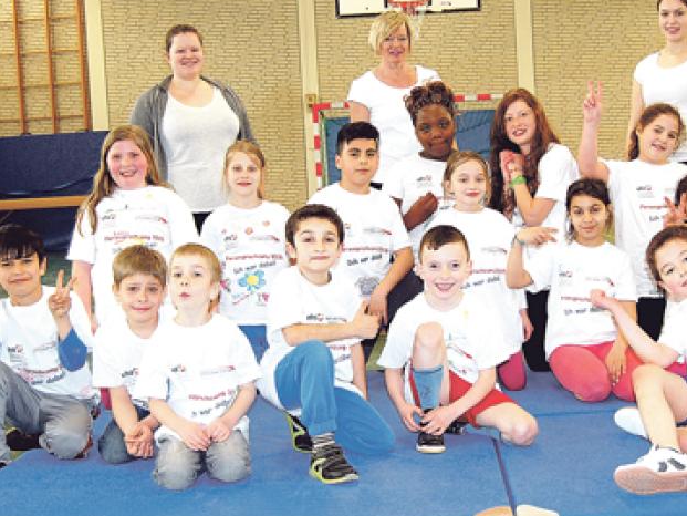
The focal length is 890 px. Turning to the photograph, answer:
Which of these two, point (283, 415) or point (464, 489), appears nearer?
point (464, 489)

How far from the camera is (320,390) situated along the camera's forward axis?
3160mm

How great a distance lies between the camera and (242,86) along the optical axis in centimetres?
1406

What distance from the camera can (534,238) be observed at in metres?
3.88

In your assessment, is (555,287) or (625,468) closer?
(625,468)

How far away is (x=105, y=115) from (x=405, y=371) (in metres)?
11.7

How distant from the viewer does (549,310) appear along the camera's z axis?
4181mm

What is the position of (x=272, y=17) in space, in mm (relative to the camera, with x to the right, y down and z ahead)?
(-1096, -3753, 13931)

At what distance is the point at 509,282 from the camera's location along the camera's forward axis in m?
4.02

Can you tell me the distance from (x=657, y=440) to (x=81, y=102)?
13037 millimetres

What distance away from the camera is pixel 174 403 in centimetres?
320

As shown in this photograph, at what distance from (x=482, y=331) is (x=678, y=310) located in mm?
717

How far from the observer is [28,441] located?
12.5 ft

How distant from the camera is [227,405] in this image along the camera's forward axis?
3.21m

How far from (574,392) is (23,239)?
238 cm

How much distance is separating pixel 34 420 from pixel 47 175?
10.5m

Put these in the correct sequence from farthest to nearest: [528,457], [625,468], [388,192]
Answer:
[388,192], [528,457], [625,468]

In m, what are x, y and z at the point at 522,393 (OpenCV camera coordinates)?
(0.82, 0.62, 4.02)

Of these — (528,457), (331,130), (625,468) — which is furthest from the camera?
(331,130)

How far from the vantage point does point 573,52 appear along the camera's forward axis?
13498 mm

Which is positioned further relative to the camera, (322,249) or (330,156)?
(330,156)

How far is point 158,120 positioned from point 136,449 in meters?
1.82

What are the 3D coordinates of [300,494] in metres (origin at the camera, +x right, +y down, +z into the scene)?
(-0.14, 0.76, 2.88)
